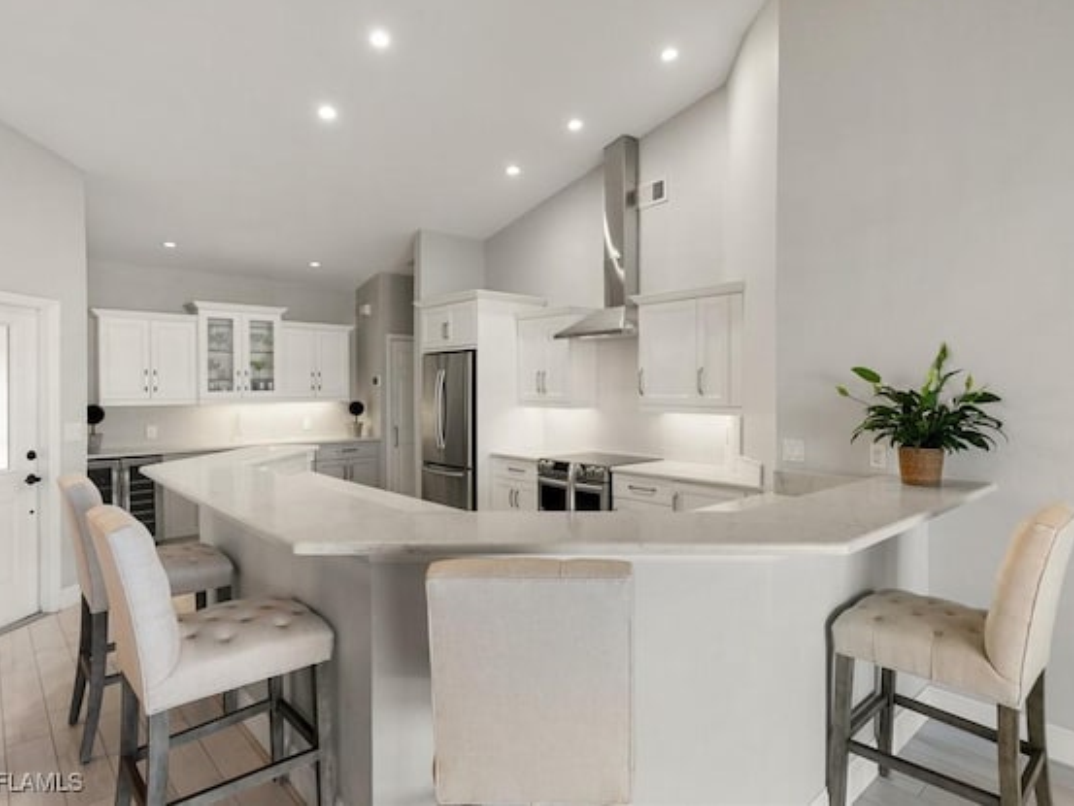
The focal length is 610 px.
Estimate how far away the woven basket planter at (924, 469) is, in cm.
245.5
